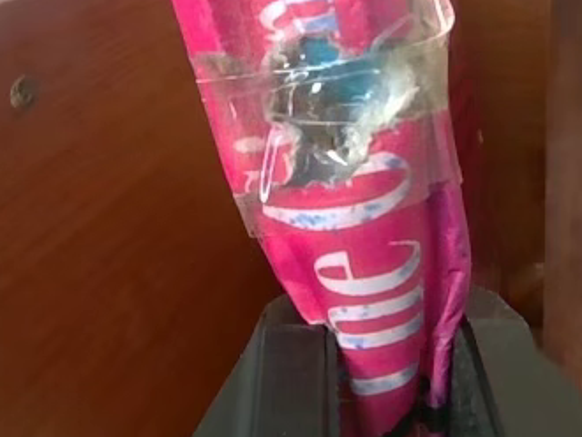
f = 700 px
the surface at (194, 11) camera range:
69mm
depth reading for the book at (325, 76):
66mm
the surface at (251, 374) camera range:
72mm
